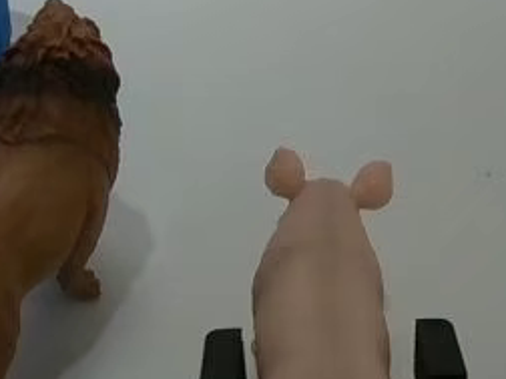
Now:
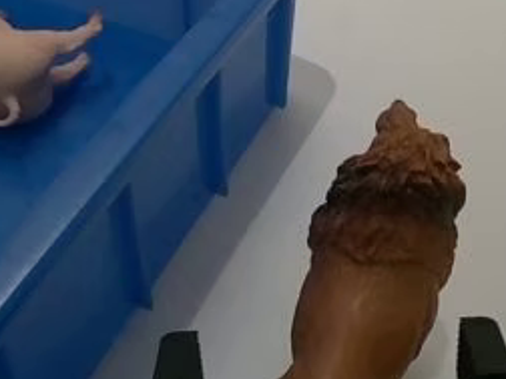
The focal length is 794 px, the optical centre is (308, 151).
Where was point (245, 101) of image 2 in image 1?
out of view
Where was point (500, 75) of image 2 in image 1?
[231, 19]
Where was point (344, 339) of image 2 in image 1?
out of view
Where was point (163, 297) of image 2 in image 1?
out of view
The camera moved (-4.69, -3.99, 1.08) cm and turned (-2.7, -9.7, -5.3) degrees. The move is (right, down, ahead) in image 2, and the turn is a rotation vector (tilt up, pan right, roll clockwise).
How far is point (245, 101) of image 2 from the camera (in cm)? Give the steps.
Match in image 1: out of view, so can't triangulate
Estimated depth ≈ 25.4 cm
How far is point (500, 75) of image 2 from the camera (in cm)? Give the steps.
Match in image 1: (231, 19)
Lens distortion: small
Without the rotation = (231, 19) rotated by (2.7, 9.7, 5.3) degrees = (380, -20)
Parallax in x = 380 - 500 = -120 px
Pixels from centre = 380 - 308 = 72 px
Depth = (focal length × move right - pixels from centre × move ahead) / parallax = (794 × (-4.69) - 72 × 1.08) / (-120) = (-3723.86 - 77.76) / (-120) = -3801.62 / (-120) = 31.7 cm
